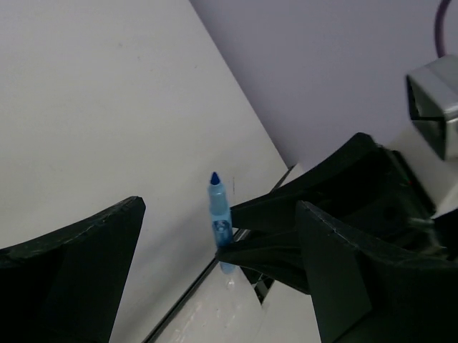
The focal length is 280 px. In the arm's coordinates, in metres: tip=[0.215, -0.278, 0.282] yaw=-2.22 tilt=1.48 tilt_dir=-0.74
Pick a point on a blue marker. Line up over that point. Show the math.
Blue marker: pixel (220, 210)
Where the gripper would land: (58, 278)
Error right in the picture ≈ 0.022 m
Error up in the picture ≈ 0.011 m
Picture right, in the arm's axes = (cos(yaw), sin(yaw)) = (cos(-2.22), sin(-2.22)) = (-0.605, -0.797)
Picture up, in the arm's axes = (-sin(yaw), cos(yaw)) = (0.797, -0.605)
Move = error right × picture right + error up × picture up = 0.022 × (-0.605, -0.797) + 0.011 × (0.797, -0.605) = (-0.005, -0.024) m
New position = tip + move = (0.215, -0.278) + (-0.005, -0.024) = (0.210, -0.302) m
Length of the move = √((-0.005)² + (-0.024)²) = 0.025 m
Already lined up (within 0.02 m)? 0.025 ≥ 0.02, so no
